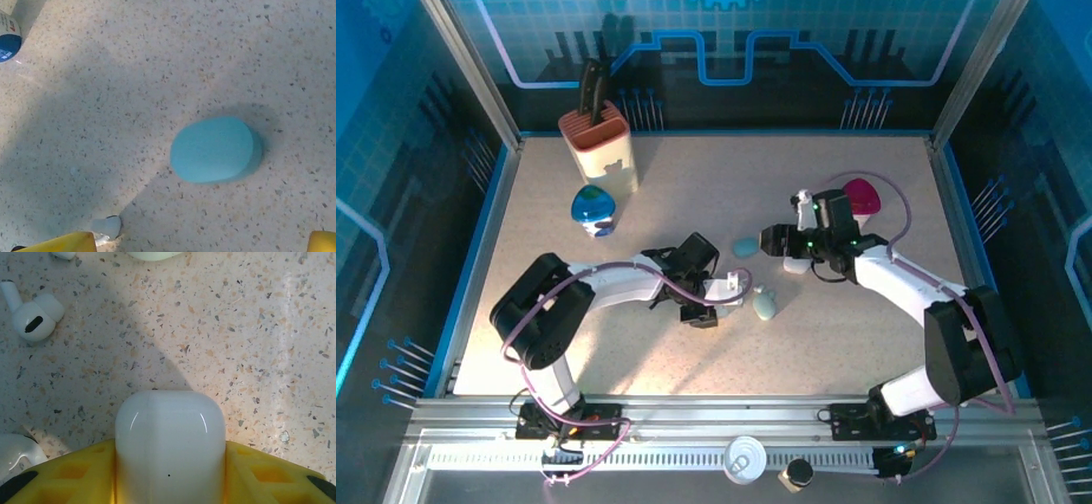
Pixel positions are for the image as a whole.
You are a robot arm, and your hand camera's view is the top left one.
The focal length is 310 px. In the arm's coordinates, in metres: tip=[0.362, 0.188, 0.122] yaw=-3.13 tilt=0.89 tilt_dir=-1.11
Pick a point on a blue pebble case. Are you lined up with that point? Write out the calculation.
Blue pebble case: at (216, 149)
Where the gripper would land if lowered vertically: (287, 241)
Offset right in the picture ≈ -0.032 m
Offset up in the picture ≈ 0.053 m
Picture right, in the arm's axes = (cos(yaw), sin(yaw)) = (cos(-3.13), sin(-3.13)) = (-1.000, -0.012)
Picture up, in the arm's axes = (-sin(yaw), cos(yaw)) = (0.012, -1.000)
Move = offset right × picture right + offset up × picture up = -0.032 × (-1.000, -0.012) + 0.053 × (0.012, -1.000) = (0.033, -0.053) m
Target = tip + move = (0.362, 0.188) + (0.033, -0.053) = (0.395, 0.135) m
Distance to move = √(0.033² + (-0.053)²) = 0.062 m
Lined up (within 0.02 m)? 0.062 ≥ 0.02, so no
